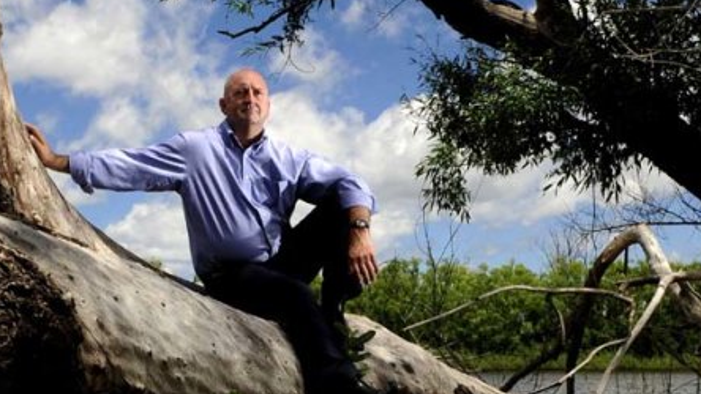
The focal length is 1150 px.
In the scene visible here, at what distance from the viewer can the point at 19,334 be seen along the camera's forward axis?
309cm

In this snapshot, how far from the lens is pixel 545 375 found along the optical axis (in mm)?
17096

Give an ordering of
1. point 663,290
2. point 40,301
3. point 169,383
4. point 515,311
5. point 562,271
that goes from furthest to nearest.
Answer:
point 515,311 → point 562,271 → point 663,290 → point 169,383 → point 40,301

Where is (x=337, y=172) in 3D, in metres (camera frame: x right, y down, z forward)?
(-0.06, -0.10, 4.86)

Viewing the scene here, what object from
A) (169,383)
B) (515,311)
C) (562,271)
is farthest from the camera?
(515,311)

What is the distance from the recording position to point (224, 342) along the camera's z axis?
411 centimetres

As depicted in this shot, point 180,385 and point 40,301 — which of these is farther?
point 180,385

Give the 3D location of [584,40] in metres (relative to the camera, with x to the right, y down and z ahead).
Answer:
(1.90, -1.28, 9.40)

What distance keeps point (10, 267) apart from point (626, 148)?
793 cm

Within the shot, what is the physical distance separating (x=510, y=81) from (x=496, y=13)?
2.52 feet

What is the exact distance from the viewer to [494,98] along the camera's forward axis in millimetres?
9898

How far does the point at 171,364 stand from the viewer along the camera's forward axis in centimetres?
375

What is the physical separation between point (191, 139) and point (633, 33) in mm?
5428

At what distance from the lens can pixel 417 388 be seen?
493cm

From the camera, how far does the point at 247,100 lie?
4.84 m

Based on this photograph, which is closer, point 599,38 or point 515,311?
point 599,38

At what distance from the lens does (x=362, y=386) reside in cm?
456

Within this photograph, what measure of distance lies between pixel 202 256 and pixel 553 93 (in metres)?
5.56

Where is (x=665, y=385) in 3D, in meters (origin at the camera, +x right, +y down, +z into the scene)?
(1.79, 1.07, 6.67)

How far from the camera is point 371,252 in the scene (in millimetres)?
4641

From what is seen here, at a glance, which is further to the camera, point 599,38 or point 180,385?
point 599,38

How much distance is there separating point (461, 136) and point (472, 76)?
0.59 metres

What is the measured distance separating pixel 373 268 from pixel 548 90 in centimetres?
540
